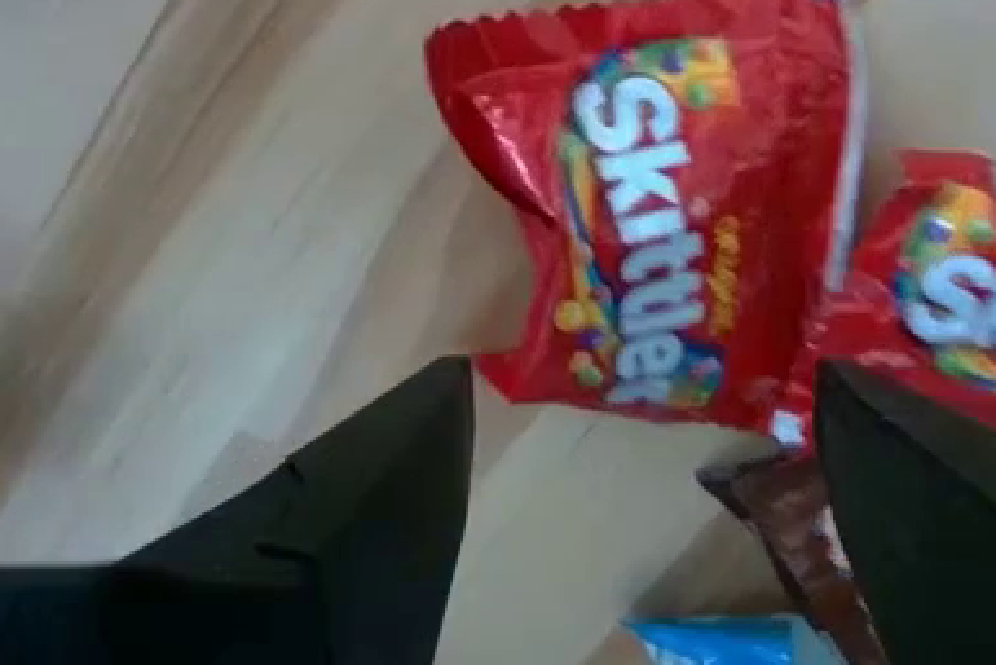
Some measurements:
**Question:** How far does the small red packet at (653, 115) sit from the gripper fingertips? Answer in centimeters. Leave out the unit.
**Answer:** 3.9

